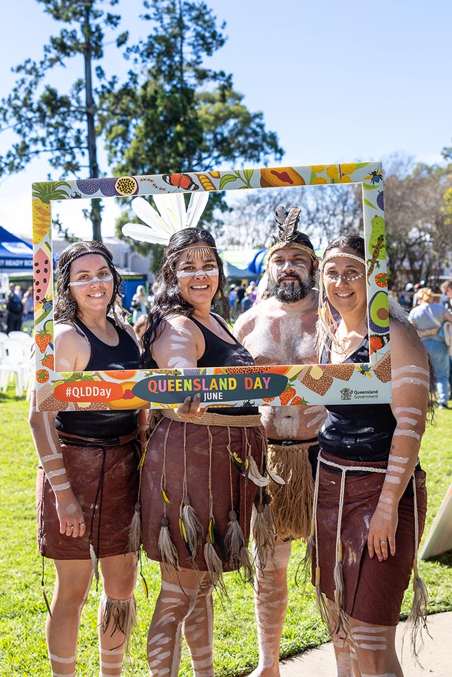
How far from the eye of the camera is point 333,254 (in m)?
2.02

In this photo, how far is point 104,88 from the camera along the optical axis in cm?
1472

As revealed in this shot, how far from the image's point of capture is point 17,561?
4.00 metres

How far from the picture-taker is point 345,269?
6.55 feet

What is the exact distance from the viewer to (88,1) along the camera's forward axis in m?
14.1

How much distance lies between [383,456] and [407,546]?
0.29 meters

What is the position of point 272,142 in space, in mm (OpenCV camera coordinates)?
(804, -3373, 10789)

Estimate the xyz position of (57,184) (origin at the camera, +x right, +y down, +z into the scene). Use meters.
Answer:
(-0.54, -0.50, 2.02)

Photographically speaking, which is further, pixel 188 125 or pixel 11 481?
pixel 188 125

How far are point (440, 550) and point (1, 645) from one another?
2.63m

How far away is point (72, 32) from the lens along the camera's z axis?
13.7m

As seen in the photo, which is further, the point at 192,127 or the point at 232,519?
the point at 192,127

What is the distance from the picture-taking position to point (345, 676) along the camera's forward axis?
2.44 metres

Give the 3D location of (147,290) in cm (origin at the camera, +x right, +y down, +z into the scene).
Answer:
(-30, -18, 236)

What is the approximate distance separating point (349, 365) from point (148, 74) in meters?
16.8

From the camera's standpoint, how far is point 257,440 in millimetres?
2285

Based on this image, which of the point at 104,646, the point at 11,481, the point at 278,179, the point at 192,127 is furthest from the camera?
the point at 192,127

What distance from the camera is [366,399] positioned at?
1918 mm

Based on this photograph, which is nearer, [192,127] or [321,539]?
[321,539]

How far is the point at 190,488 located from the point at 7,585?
213cm

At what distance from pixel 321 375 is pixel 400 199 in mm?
26408

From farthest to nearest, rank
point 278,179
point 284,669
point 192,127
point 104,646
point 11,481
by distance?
point 192,127, point 11,481, point 284,669, point 104,646, point 278,179

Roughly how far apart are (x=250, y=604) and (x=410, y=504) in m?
1.76
